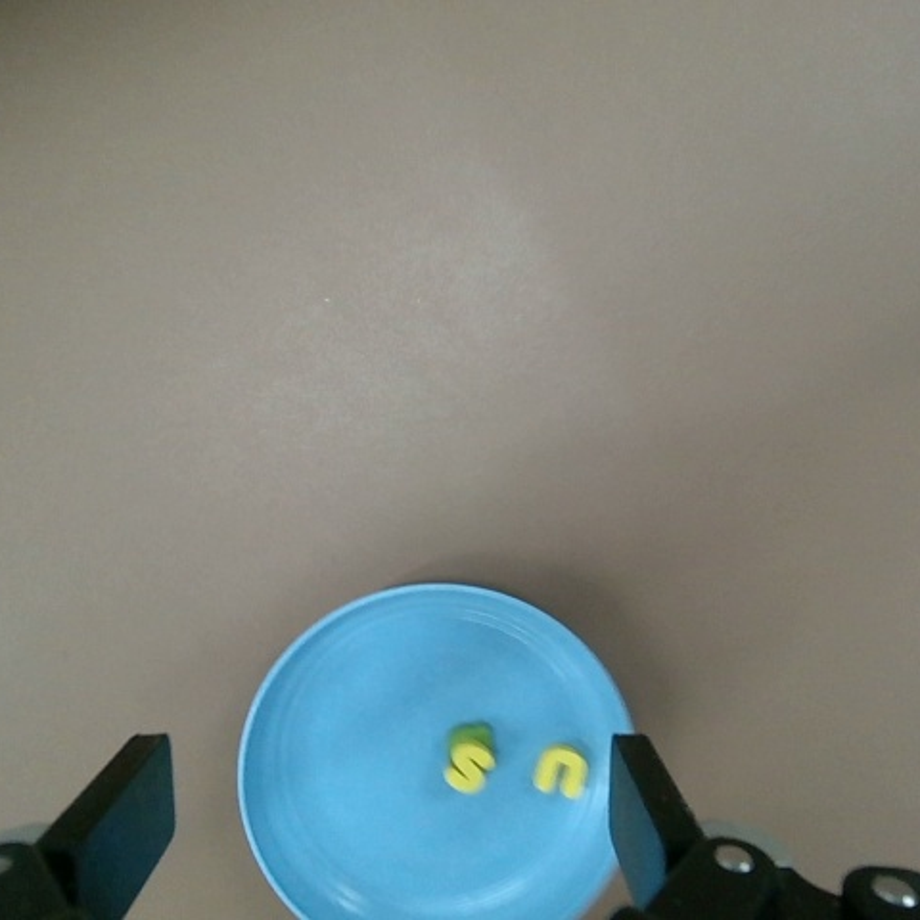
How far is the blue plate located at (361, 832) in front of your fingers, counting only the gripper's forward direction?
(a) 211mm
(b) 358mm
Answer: a
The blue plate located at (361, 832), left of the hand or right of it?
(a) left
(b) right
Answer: a
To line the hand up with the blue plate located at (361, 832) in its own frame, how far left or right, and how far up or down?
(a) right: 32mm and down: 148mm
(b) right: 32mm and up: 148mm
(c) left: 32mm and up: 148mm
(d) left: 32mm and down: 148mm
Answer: d
